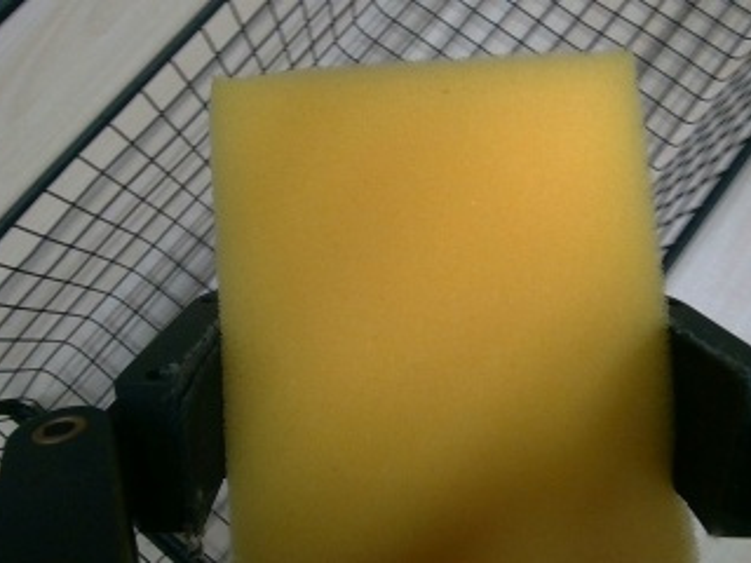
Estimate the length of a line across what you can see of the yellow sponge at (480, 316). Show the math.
Physical size ≈ 6.8 cm
Opposite edges: (225, 331), (663, 306)
Size in pixels = sqrt((663 - 225)^2 + (331 - 306)^2) = 439 px
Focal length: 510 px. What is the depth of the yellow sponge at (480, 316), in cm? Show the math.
Depth = focal length * physical size / size in pixels = 510 * 6.8 / 439 = 7.9 cm
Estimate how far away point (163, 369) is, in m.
0.068
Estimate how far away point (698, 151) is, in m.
0.216
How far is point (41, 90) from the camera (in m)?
0.223
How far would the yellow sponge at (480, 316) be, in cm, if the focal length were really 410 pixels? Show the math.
Depth = focal length * physical size / size in pixels = 410 * 6.8 / 439 = 6.4 cm
